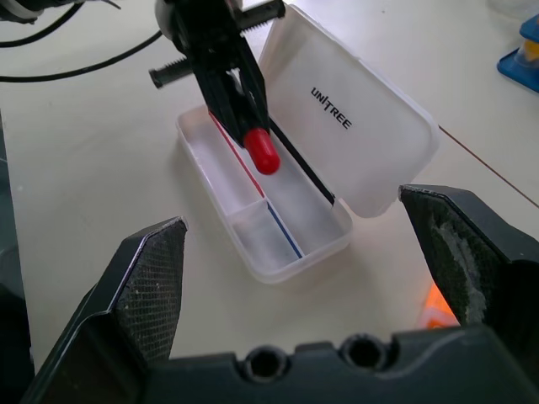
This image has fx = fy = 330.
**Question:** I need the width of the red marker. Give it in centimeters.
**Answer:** To grasp the red marker, the gripper must open about 1.6 cm.

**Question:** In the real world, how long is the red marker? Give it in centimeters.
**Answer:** Judging from the image, the red marker is about 3.2 cm long.

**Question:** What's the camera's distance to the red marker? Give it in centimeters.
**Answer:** The distance from the camera to the red marker is 21.6 cm.

